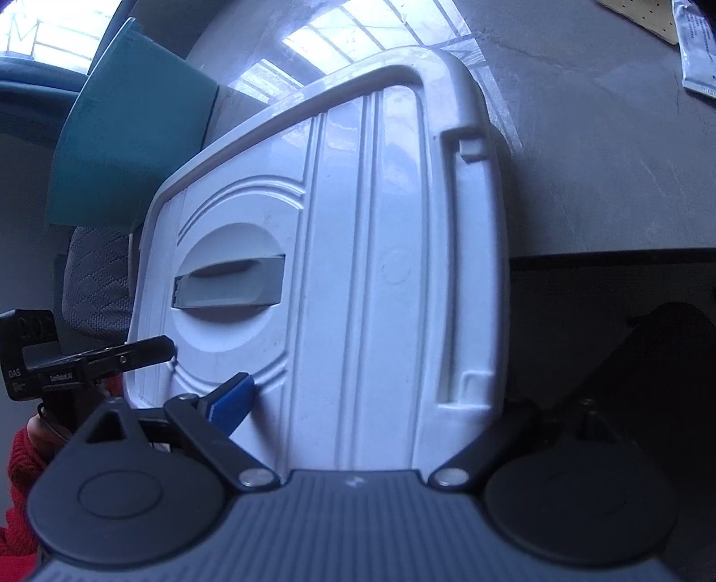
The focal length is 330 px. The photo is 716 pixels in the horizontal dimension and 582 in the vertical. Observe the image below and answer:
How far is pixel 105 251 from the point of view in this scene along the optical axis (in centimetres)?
75.9

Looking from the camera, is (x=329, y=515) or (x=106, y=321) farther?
(x=106, y=321)

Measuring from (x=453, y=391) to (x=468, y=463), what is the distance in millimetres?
29

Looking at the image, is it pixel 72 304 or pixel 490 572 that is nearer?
pixel 490 572

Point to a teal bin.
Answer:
(134, 134)

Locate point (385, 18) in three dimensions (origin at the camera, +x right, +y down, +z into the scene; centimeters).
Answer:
(2.7, -28.0, 23.9)

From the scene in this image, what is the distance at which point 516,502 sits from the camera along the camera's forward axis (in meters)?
0.043

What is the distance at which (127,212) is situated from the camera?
0.412m

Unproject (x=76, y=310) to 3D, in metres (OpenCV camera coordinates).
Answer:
(-0.822, 0.026, 0.710)

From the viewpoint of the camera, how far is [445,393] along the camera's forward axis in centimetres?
8.8

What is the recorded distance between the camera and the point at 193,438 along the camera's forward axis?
0.217ft

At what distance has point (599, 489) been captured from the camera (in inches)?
1.65

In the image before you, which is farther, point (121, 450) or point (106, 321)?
point (106, 321)

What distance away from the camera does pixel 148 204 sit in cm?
40.0

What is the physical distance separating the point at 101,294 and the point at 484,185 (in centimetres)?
103.4

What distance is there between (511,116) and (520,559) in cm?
19.6

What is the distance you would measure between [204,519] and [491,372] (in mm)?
75

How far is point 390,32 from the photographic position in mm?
229
